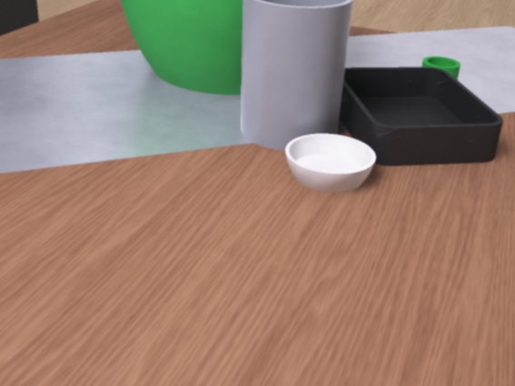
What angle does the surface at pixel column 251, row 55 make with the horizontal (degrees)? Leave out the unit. 89
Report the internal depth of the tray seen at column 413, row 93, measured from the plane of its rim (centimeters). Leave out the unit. 2.5
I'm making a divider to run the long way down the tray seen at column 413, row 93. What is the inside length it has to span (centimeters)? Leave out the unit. 11.3
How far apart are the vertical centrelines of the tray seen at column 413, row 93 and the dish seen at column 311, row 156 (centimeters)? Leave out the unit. 10.4
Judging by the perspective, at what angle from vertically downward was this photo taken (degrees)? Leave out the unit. 61
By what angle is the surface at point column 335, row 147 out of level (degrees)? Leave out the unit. 70
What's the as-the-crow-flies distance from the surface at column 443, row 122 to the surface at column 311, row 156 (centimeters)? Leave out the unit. 12.6
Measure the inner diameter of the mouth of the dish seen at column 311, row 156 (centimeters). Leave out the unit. 5.3
